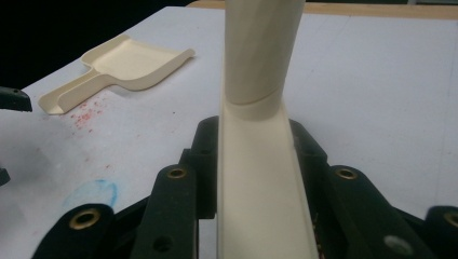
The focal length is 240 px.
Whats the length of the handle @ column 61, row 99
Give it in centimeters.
8.6 centimeters
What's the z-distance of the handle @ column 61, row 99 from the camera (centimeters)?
28.6 centimeters
